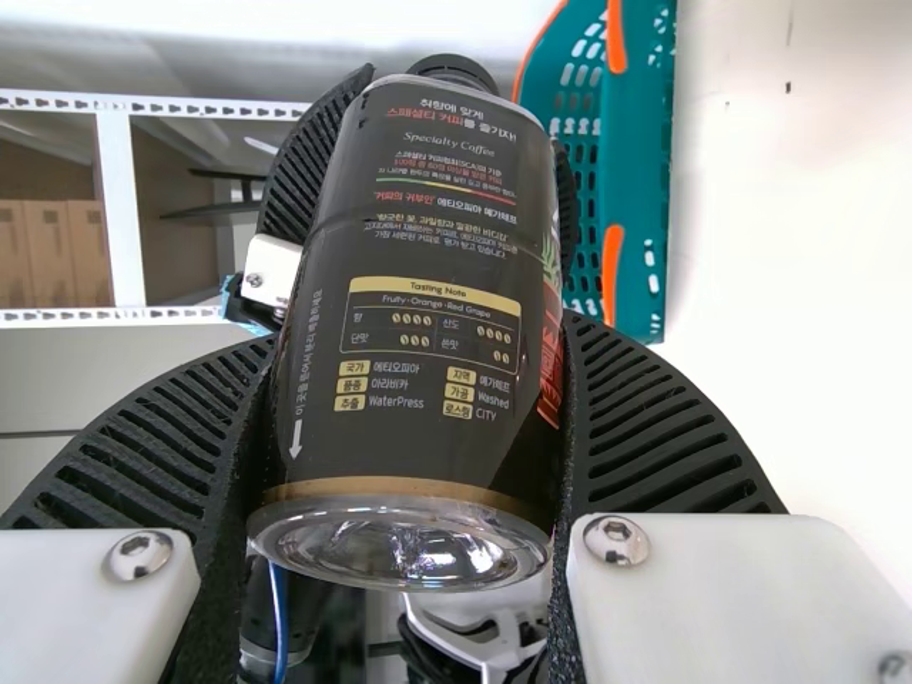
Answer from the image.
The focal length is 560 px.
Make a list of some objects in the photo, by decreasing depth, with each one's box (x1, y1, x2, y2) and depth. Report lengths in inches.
- cardboard box: [67, 201, 113, 308]; 40.3 in
- cardboard box: [21, 201, 76, 308]; 40.0 in
- cardboard box: [0, 201, 34, 309]; 39.9 in
- white metal shelf: [0, 88, 309, 329]; 37.8 in
- teal plastic basket: [513, 0, 677, 343]; 26.8 in

